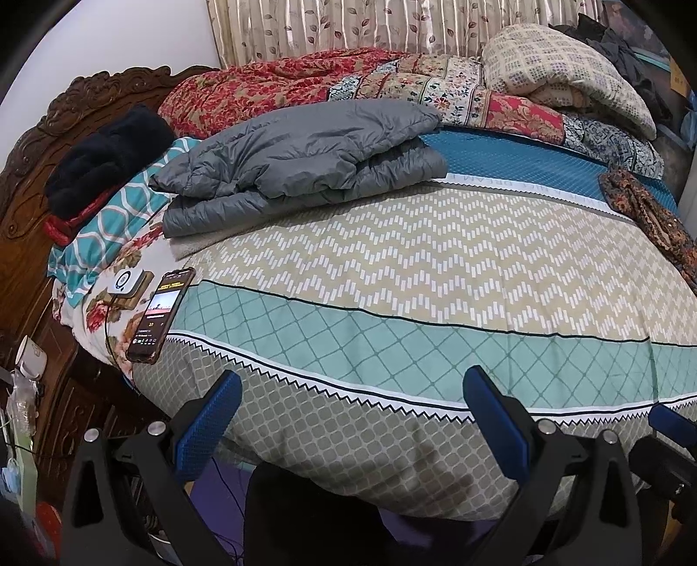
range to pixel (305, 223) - 340 millimeters
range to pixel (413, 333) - 220 millimeters
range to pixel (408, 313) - 233 millimeters
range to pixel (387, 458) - 158 millimeters
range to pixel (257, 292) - 271 millimeters
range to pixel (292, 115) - 319 millimeters
